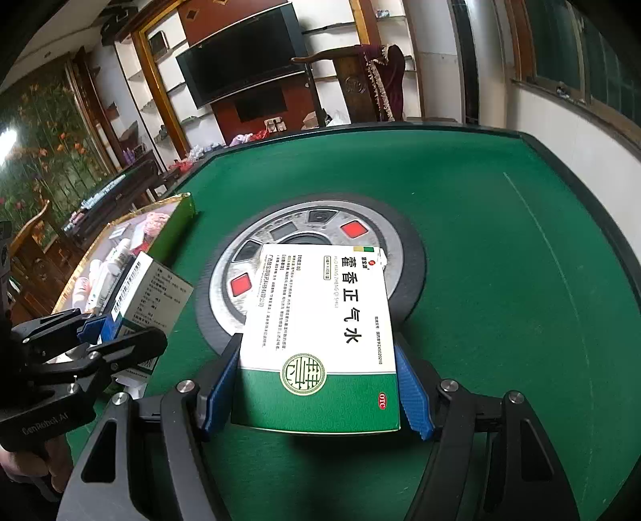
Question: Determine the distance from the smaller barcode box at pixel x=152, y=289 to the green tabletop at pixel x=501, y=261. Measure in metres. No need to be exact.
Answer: 0.27

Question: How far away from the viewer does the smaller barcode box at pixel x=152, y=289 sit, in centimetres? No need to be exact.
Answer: 12

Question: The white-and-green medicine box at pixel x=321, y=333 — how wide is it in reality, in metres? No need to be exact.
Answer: 0.07

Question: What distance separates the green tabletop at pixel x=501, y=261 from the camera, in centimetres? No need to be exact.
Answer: 18

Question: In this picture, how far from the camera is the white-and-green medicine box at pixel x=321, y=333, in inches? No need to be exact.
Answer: 4

